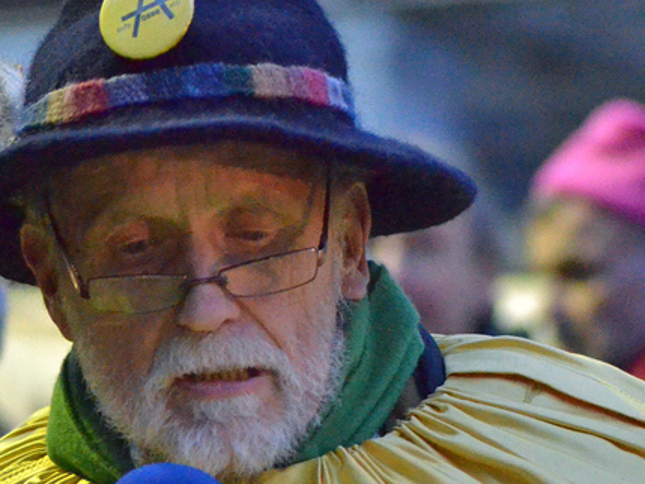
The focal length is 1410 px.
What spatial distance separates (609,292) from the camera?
4603mm

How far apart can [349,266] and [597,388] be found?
43 centimetres

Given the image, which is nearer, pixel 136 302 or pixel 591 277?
pixel 136 302

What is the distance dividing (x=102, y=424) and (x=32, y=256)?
302mm

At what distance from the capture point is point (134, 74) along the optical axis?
198 centimetres

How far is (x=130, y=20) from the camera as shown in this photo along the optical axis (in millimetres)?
1974

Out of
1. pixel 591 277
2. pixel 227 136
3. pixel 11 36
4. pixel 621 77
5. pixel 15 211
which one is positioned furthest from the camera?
pixel 621 77

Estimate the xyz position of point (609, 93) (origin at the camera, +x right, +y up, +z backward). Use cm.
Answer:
(212, 109, -1050)

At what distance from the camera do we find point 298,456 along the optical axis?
205cm

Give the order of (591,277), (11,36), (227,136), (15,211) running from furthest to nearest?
(11,36), (591,277), (15,211), (227,136)

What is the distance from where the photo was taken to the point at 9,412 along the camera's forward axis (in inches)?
180

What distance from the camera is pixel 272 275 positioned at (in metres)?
2.03

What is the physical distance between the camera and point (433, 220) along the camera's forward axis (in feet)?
7.74

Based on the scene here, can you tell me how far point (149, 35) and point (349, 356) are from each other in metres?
0.57

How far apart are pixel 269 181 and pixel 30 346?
3.34m

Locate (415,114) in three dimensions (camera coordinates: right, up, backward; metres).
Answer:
(0.60, 0.81, -9.10)

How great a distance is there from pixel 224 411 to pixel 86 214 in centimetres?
35

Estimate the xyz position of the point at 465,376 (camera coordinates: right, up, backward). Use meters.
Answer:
(0.23, -0.21, -2.23)

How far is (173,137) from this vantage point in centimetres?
189

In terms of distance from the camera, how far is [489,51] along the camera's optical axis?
31.3ft

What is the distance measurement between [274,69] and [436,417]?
572 mm

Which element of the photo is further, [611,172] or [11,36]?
[11,36]
